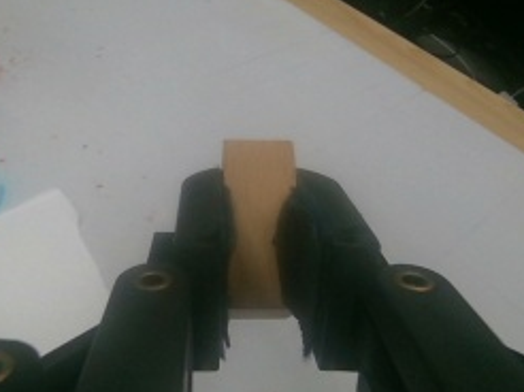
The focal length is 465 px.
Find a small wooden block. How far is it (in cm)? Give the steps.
Location: (258, 220)
Edge pixels: (259, 141), (259, 318)
Size in the image = 318 - 141 = 177 px
Real size ≈ 3.8 cm
Distance from the camera = focal length * real size / size in the image = 465 * 3.8 / 177 = 10.0 cm
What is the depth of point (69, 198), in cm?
30.3
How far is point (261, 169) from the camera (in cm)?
9.9
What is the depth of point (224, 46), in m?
0.447
